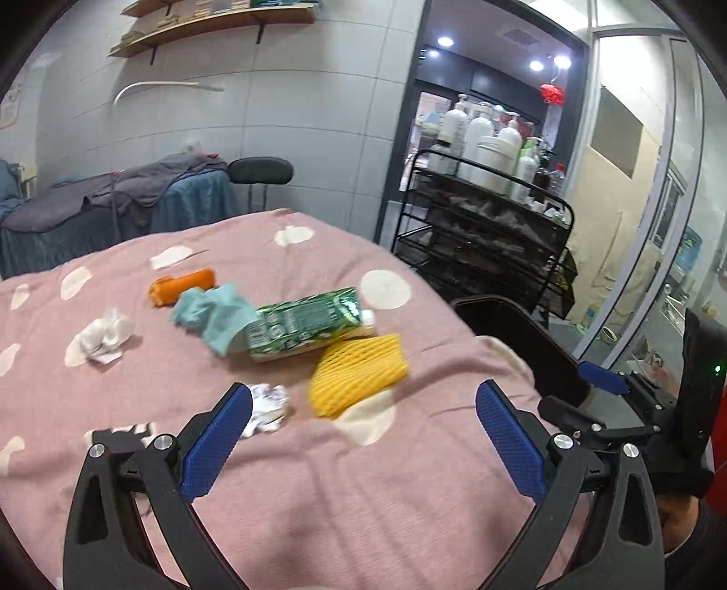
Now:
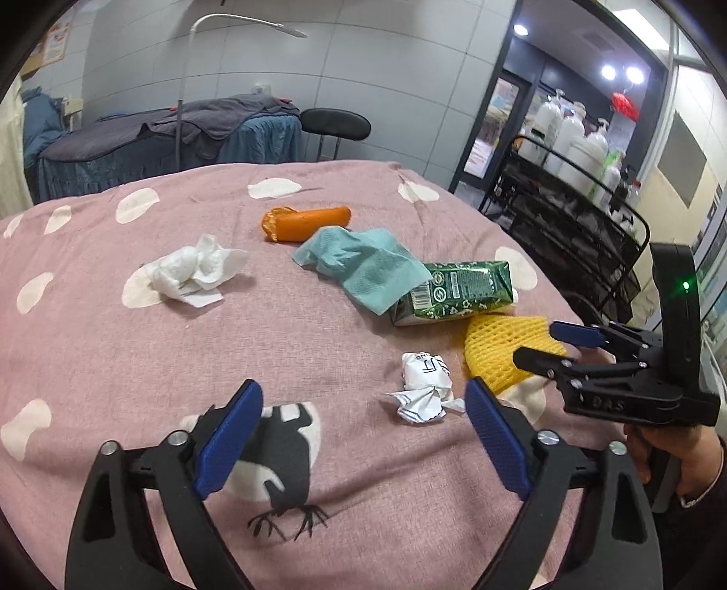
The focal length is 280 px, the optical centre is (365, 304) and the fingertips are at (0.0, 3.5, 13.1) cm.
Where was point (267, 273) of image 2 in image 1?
[152, 332]
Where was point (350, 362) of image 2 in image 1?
[197, 394]
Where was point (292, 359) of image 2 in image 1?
[156, 395]
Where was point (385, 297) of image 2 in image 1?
[225, 341]
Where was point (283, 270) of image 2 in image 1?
[163, 328]
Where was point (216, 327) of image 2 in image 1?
[116, 377]
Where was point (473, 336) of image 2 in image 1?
[322, 363]
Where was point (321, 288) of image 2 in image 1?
[187, 340]
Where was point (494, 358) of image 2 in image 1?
[328, 382]
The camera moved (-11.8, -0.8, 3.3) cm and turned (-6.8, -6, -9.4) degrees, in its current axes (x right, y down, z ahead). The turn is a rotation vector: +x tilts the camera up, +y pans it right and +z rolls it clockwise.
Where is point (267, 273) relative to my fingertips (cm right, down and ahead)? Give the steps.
In image 1: (152, 332)
Lens distortion: too large to triangulate
Depth by eye ≈ 21.4 cm
Right of the camera ≈ -7.8 cm
Down from the camera ≈ -2.5 cm
From the fingertips = (right, down, depth) - fingertips = (-7.8, -2.5, 21.4) - (0.0, 3.5, 13.1) = (-7.8, -6.0, 8.3) cm
Between the fingers? no
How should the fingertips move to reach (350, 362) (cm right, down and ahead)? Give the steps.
In image 1: (197, 394)
Lens distortion: too large to triangulate
Depth by eye ≈ 18.0 cm
Right of the camera = (x - centre x) · depth / focal length = (350 - 365) · 18.0 / 280 = -1.0 cm
Down from the camera = (y - centre y) · depth / focal length = (362 - 304) · 18.0 / 280 = 3.7 cm
From the fingertips = (right, down, depth) - fingertips = (-1.0, 3.7, 18.0) - (0.0, 3.5, 13.1) = (-1.0, 0.2, 4.9) cm
Between the fingers? no
